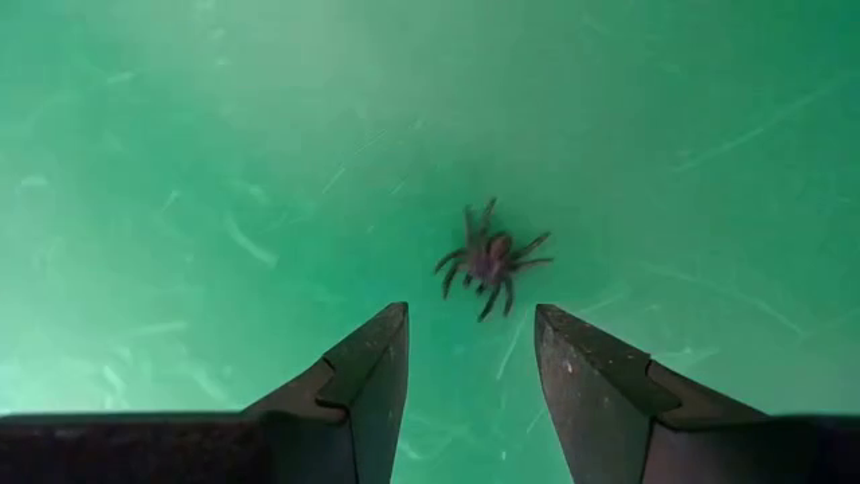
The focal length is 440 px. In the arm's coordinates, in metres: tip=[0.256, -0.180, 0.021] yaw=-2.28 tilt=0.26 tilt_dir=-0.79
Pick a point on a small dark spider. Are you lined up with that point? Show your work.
Small dark spider: pixel (491, 260)
Spot straight below the gripper: (465, 301)
Error right in the image: about 0.007 m
Error up in the image: about 0.013 m
Image right, in the arm's axes = (cos(yaw), sin(yaw)) = (cos(-2.28), sin(-2.28)) = (-0.651, -0.759)
Image up, in the arm's axes = (-sin(yaw), cos(yaw)) = (0.759, -0.651)
Move = error right * image right + error up * image up = 0.007 * (-0.651, -0.759) + 0.013 * (0.759, -0.651) = (0.005, -0.014) m
Target = tip + move = (0.256, -0.180) + (0.005, -0.014) = (0.261, -0.194) m
Length of the move = sqrt(0.005^2 + (-0.014)^2) = 0.015 m
Lined up (within 0.02 m)? 0.015 < 0.02, so yes
